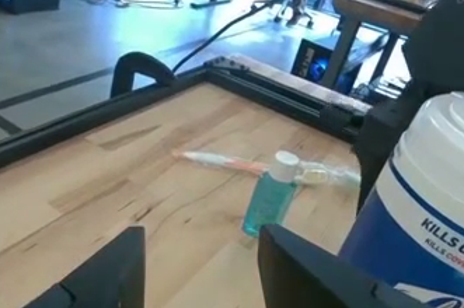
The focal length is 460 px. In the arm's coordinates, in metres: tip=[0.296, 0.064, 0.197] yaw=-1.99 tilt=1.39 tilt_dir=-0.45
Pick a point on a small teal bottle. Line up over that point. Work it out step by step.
Small teal bottle: at (276, 186)
Where the gripper would land: below the picture
Error right in the picture ≈ 0.115 m
Error up in the picture ≈ 0.257 m
Picture right, in the arm's axes = (cos(yaw), sin(yaw)) = (cos(-1.99), sin(-1.99)) = (-0.407, -0.913)
Picture up, in the arm's axes = (-sin(yaw), cos(yaw)) = (0.913, -0.407)
Move = error right × picture right + error up × picture up = 0.115 × (-0.407, -0.913) + 0.257 × (0.913, -0.407) = (0.188, -0.210) m
Goal = tip + move = (0.296, 0.064) + (0.188, -0.210) = (0.484, -0.146) m
Distance to move = √(0.188² + (-0.210)²) = 0.282 m
Lined up before the move (within 0.02 m)? 0.282 ≥ 0.02, so no
